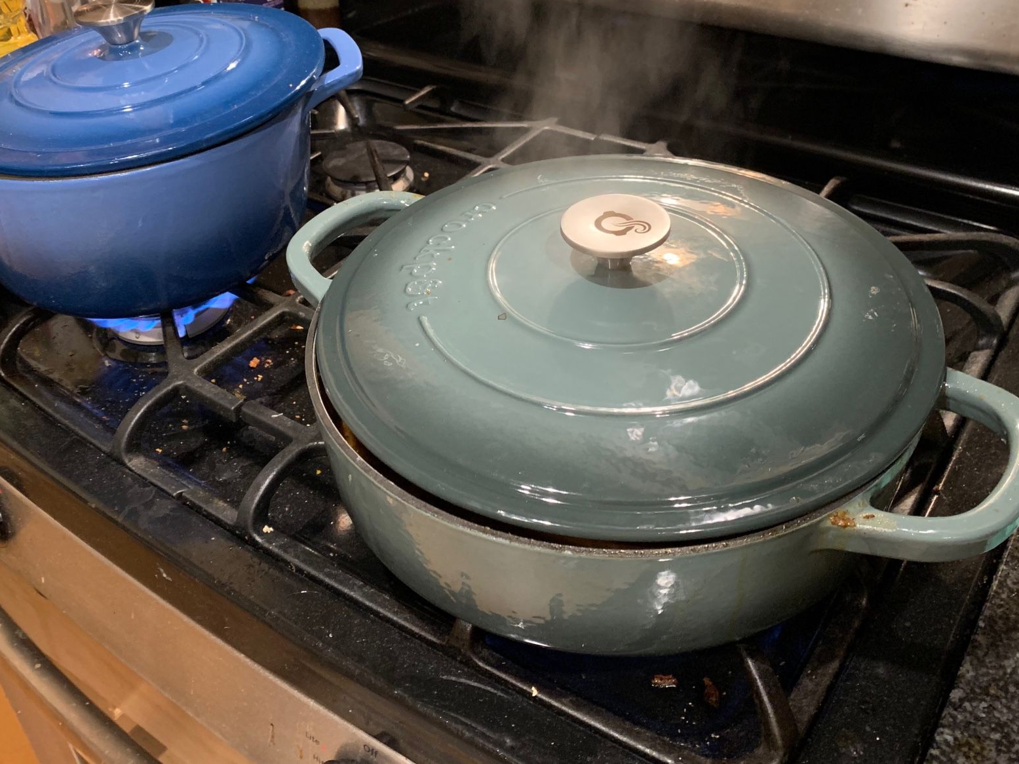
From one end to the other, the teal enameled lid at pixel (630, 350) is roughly 337 mm.
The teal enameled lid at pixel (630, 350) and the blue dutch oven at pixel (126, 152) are 348 mm apart.
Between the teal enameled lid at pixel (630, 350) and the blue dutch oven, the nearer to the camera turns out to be the teal enameled lid.
